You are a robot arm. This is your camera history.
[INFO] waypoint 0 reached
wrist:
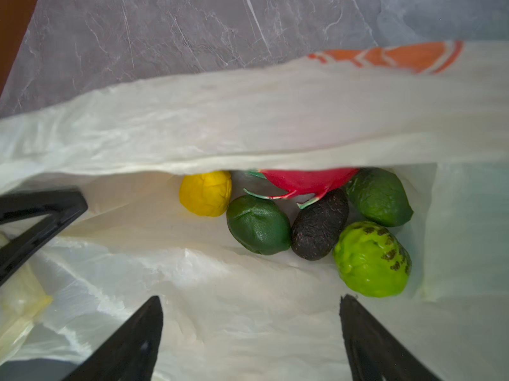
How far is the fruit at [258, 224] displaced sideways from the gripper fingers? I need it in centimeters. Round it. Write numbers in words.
one centimetre to the right
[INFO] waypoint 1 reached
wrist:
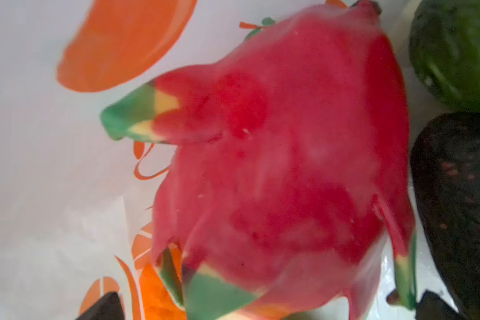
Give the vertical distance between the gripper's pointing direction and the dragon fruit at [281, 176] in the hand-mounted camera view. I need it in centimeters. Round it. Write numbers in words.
four centimetres up
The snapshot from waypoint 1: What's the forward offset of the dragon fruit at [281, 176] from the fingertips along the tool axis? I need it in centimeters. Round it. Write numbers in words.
one centimetre
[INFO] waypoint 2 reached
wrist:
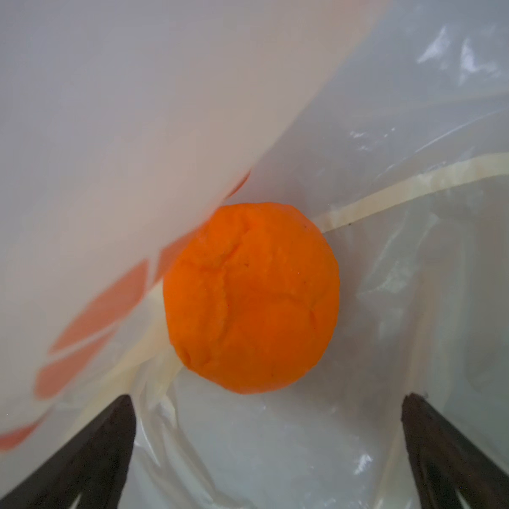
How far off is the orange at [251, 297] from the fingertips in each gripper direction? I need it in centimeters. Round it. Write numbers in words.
zero centimetres to the left, three centimetres up and two centimetres forward
